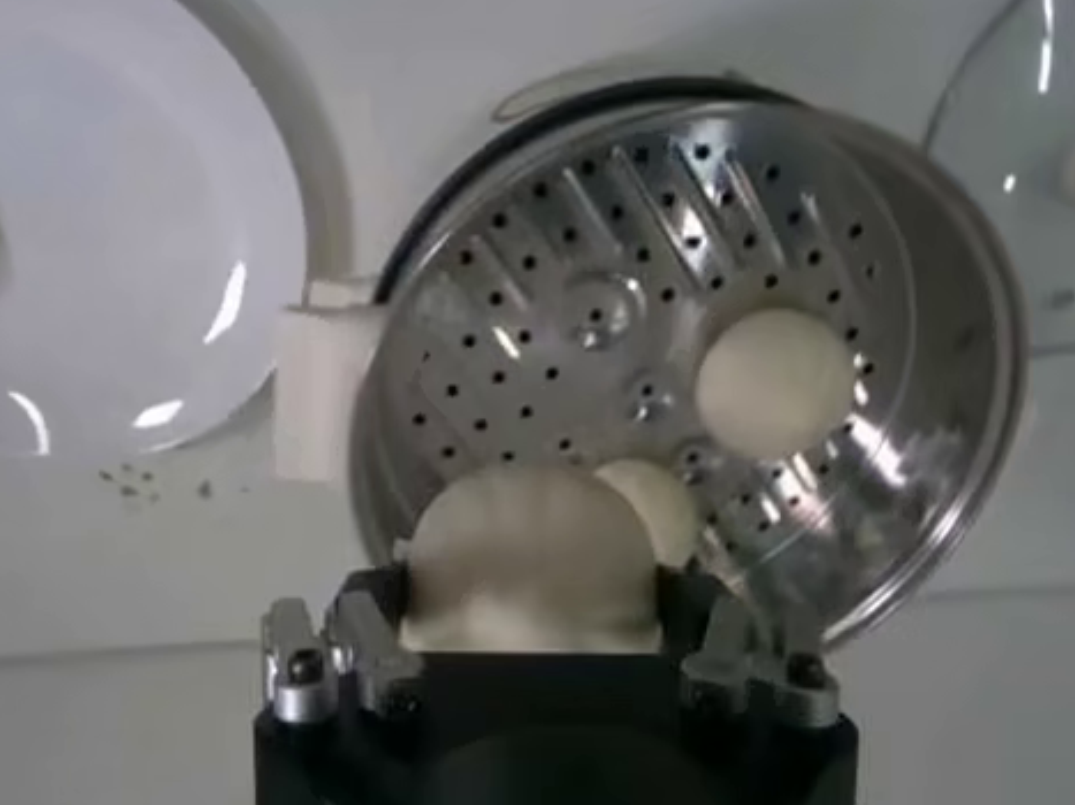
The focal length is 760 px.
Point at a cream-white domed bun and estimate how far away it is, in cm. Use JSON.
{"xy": [774, 380], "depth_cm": 35.6}
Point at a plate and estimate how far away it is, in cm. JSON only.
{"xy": [28, 86], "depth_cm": 42.6}
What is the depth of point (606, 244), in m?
0.36
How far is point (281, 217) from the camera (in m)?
0.46
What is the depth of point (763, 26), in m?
0.45
